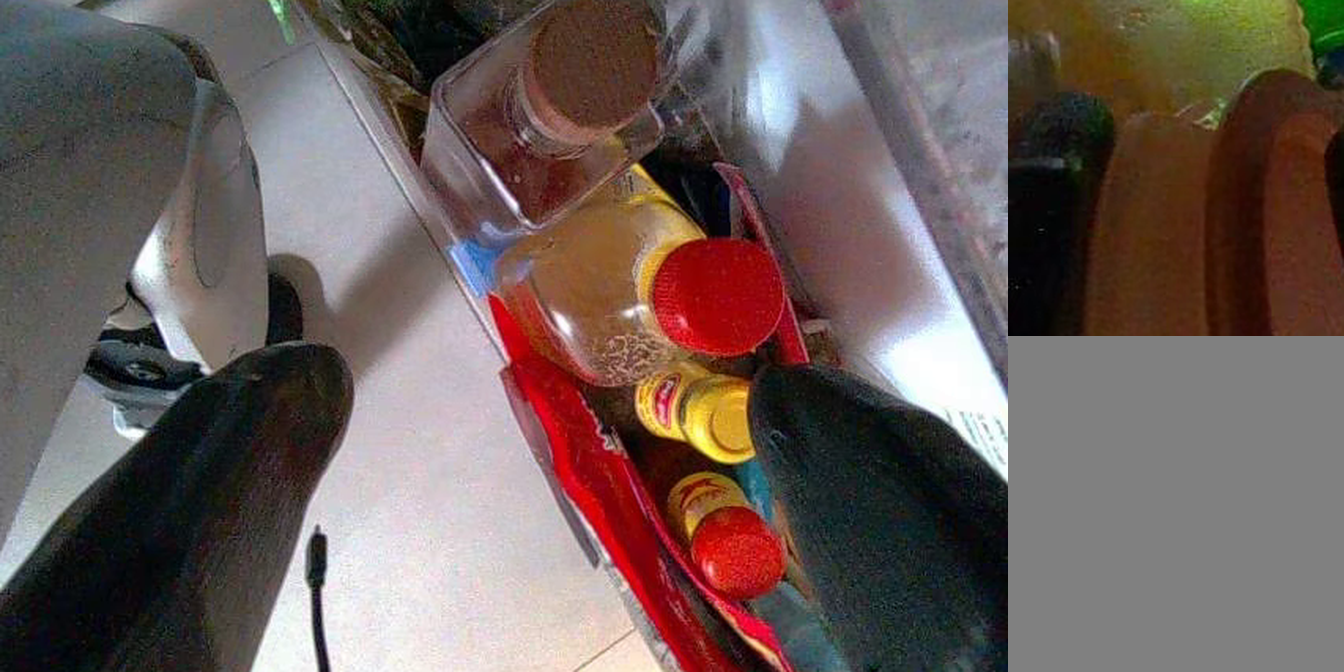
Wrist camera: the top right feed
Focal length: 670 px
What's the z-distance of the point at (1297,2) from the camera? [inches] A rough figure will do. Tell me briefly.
The z-distance from the camera to the point at (1297,2) is 14 inches.
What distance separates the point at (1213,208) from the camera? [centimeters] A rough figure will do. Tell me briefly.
Relative to the camera, the point at (1213,208) sits at a depth of 10 centimeters.
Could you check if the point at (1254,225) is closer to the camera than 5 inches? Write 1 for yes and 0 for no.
1
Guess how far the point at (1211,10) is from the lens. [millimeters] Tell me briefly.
The camera is separated from the point at (1211,10) by 361 millimeters.
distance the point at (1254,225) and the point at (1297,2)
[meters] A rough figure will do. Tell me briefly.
From the point at (1254,225) to the point at (1297,2) it is 0.29 meters.
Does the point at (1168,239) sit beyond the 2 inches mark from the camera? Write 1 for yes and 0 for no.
1
